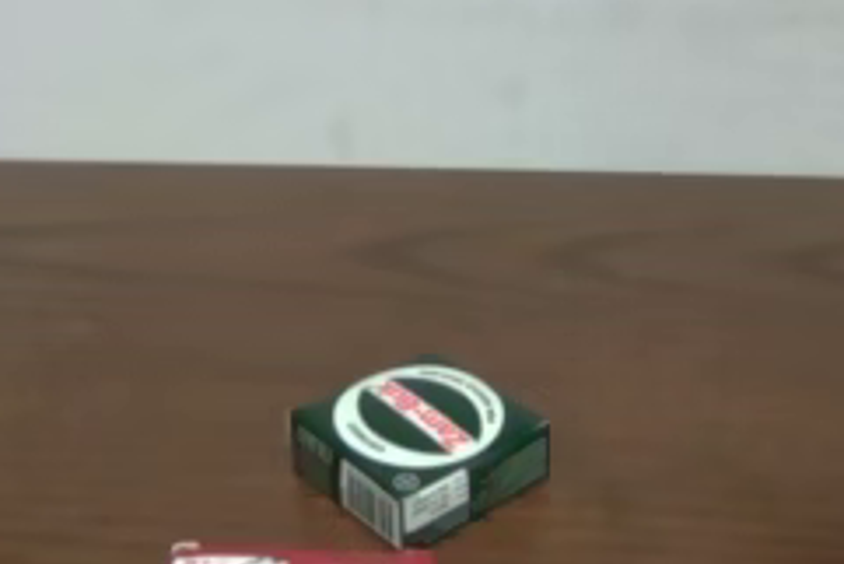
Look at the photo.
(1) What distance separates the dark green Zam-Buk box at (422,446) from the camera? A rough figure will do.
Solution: Close to 36 cm.
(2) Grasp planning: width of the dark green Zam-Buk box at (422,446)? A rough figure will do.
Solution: That'd be about 7 cm.
